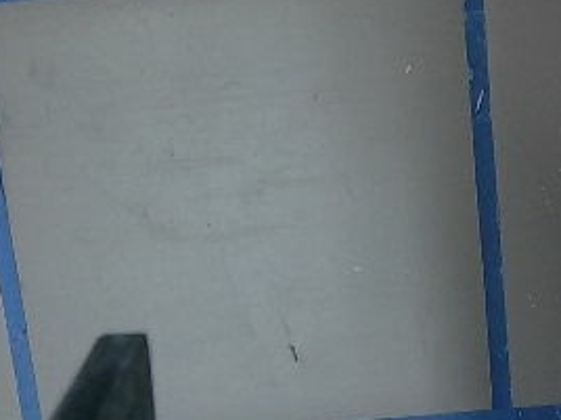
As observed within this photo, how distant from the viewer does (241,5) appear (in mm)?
457

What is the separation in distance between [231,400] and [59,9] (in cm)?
21.2

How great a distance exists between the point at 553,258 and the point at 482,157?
6.2 cm

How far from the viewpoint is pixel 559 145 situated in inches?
18.09

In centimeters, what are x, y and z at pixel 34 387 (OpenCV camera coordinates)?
(-12.3, 8.9, 52.1)

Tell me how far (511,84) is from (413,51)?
5.0 cm

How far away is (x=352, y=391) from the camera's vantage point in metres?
0.505

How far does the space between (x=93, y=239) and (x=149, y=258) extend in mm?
29

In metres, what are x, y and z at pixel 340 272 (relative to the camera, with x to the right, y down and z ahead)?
(0.030, 0.031, 0.488)

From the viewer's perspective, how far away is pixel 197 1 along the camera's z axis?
0.458m

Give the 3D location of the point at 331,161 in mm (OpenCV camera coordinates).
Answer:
(25, -23, 473)

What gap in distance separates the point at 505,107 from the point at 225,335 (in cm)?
18.0

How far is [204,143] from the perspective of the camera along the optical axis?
477 mm

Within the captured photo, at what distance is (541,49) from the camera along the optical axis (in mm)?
448

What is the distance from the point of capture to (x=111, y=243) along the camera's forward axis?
1.627 ft

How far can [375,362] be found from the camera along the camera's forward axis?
49.9cm

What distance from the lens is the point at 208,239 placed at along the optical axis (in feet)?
1.609

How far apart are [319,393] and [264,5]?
0.197 m
